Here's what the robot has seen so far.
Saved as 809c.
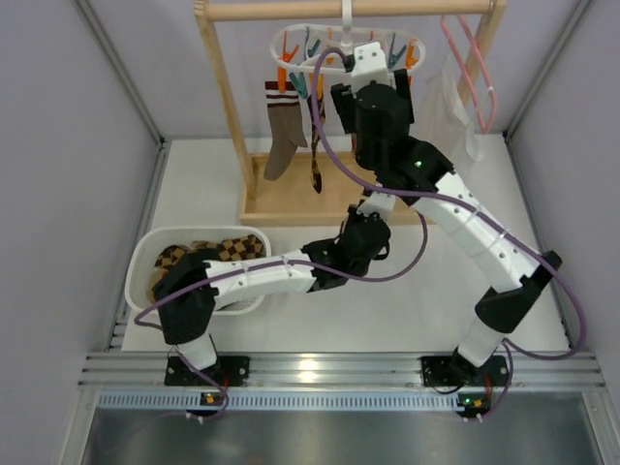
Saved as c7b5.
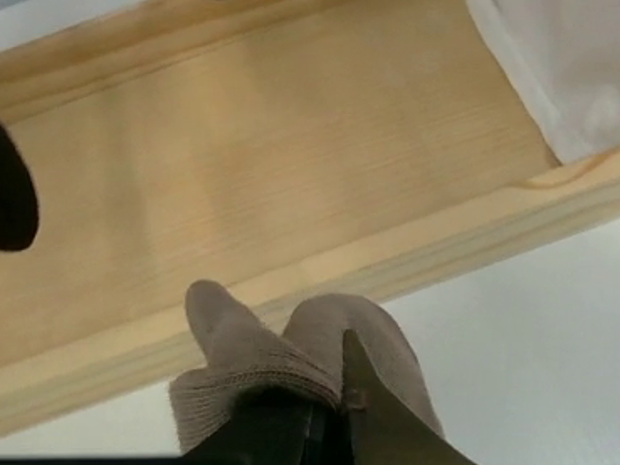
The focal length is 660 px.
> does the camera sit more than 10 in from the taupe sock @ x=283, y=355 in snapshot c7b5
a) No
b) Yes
a
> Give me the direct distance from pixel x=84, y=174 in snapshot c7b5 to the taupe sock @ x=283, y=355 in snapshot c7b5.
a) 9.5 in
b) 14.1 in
b
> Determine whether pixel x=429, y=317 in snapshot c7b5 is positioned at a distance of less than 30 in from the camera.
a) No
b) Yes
b
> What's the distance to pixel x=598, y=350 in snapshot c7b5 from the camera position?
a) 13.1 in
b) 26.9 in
a
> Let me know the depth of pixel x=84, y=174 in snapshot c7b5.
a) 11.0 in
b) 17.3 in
b
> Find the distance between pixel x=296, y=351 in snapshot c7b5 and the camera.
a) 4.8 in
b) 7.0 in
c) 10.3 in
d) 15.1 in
a
